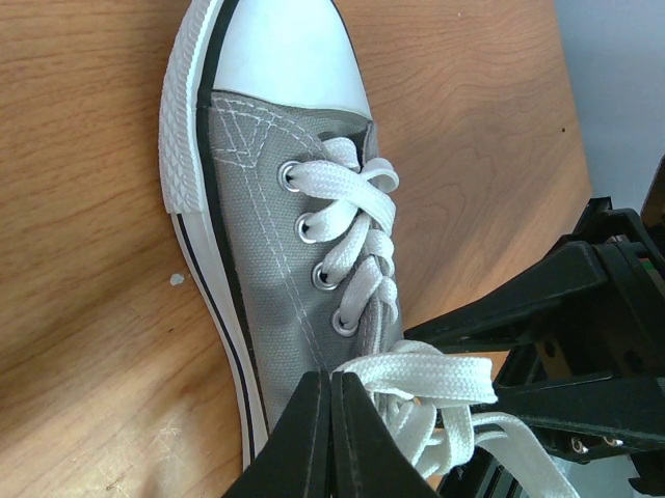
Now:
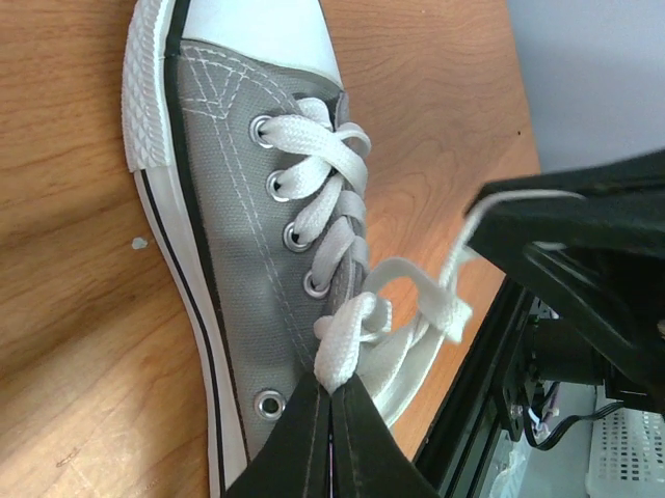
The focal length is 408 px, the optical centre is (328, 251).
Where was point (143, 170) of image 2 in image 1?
[179, 214]
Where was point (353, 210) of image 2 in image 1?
[381, 249]
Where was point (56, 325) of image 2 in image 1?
[103, 361]
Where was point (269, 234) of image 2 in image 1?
[298, 276]
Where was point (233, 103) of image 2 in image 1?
[261, 151]
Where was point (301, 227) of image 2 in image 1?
[329, 268]
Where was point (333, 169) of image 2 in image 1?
[359, 210]
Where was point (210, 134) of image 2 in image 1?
[240, 183]
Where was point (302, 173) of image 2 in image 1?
[330, 217]
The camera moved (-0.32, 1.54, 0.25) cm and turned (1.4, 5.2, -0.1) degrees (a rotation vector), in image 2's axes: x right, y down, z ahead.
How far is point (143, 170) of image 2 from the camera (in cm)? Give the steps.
Same point in image 1: (179, 214)
Lens distortion: small
Without the rotation = (179, 214) rotated by (-1.4, -5.2, 0.1) degrees = (136, 223)
Shift in y = 223 - 170 = 53 px
Pixels from centre = 223 - 251 = -28 px
Depth = (focal length · move down - pixels from centre · move ahead) / shift = (408 · 1.54 - (-28) · 0.25) / 53 = (628.32 - (-7)) / 53 = 635.32 / 53 = 12.0 cm
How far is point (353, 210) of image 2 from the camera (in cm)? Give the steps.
Same point in image 1: (381, 249)
Lens distortion: small
Without the rotation = (381, 249) rotated by (-1.4, -5.2, 0.1) degrees = (344, 259)
Shift in y = 259 - 210 = 49 px
Pixels from centre = 259 - 251 = 8 px
Depth = (focal length · move down - pixels from centre · move ahead) / shift = (408 · 1.54 - 8 · 0.25) / 49 = (628.32 - 2) / 49 = 626.32 / 49 = 12.8 cm
